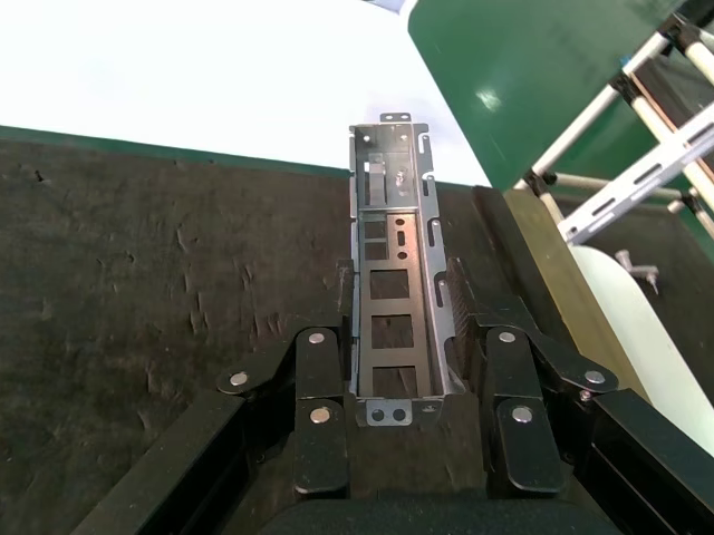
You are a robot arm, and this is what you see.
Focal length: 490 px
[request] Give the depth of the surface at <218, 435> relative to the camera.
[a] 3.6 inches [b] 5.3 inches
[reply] a
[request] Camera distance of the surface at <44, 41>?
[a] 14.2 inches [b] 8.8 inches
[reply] a
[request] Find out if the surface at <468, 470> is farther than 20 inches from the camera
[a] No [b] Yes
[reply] a
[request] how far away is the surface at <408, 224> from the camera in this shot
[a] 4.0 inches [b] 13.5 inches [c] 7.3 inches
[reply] c
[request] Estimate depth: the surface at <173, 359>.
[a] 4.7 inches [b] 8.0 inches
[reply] b
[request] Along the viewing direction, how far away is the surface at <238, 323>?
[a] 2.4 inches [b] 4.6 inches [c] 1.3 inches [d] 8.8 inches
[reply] d
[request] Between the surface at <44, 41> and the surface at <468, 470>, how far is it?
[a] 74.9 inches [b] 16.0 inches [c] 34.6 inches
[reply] b
